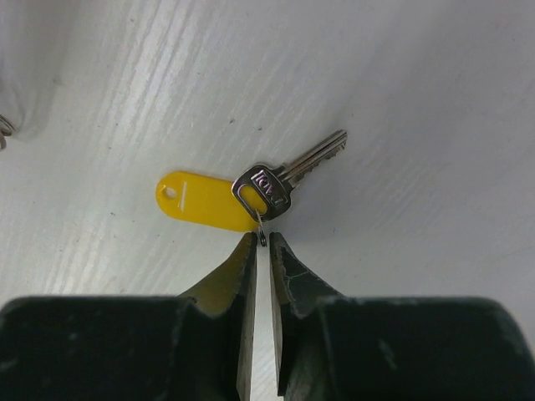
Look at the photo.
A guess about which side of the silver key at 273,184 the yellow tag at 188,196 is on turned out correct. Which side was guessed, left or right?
left
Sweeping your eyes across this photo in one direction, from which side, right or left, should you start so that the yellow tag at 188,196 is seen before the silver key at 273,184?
left
